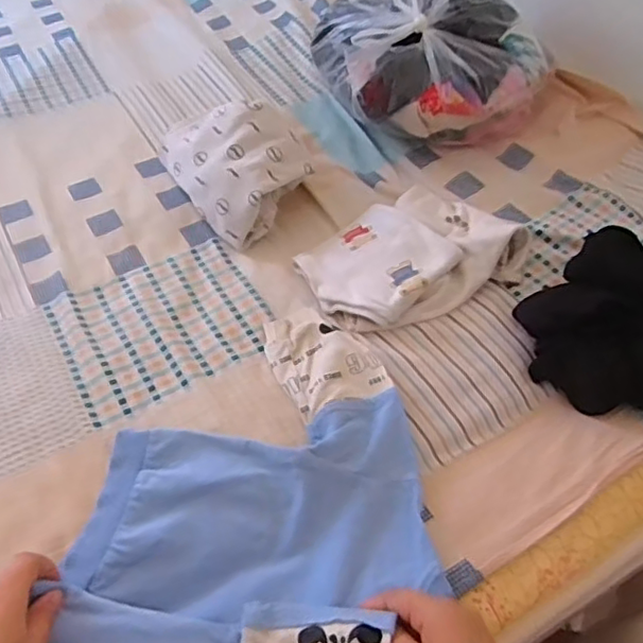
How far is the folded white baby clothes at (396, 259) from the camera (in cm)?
69.3
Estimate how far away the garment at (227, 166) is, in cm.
78.0
